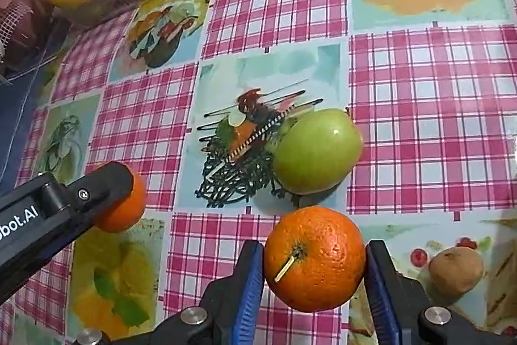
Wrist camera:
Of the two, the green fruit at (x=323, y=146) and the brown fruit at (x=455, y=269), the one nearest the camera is the brown fruit.
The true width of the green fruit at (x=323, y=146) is 50 millimeters.
